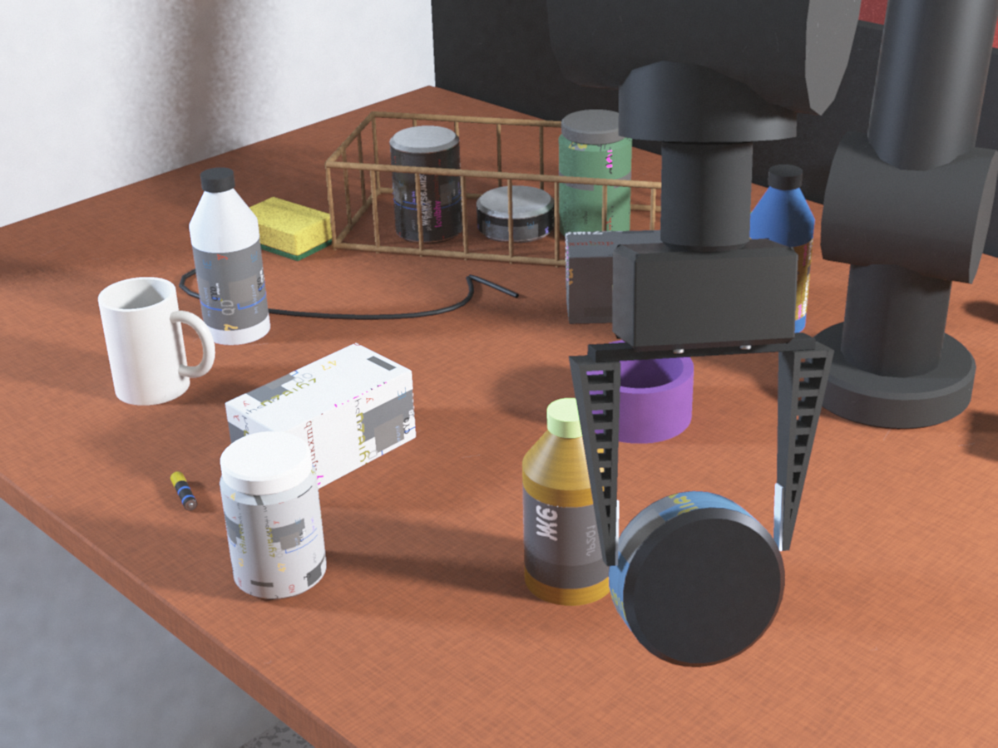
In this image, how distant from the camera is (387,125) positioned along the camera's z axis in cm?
185.1

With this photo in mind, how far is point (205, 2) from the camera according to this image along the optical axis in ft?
5.534

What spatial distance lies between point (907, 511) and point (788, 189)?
1.094 ft

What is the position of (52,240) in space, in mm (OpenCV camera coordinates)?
(-492, -147, 1557)

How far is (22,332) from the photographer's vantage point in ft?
4.486

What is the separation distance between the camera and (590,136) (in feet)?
4.745

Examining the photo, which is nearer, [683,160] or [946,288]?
[683,160]

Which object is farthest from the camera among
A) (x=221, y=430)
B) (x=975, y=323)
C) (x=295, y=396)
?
(x=975, y=323)

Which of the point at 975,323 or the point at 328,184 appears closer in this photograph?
the point at 975,323

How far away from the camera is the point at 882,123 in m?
1.110

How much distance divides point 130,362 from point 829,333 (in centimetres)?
61.3

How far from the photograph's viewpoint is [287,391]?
3.697 feet

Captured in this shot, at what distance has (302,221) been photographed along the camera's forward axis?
1503 millimetres

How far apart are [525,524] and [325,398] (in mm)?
222

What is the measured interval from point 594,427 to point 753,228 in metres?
0.655

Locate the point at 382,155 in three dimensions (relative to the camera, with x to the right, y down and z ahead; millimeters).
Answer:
(-145, -272, 1757)

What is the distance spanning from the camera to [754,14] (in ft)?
1.935

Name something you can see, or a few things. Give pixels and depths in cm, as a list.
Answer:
- can (697, 578): 69.8 cm
- mug (150, 341): 121.3 cm
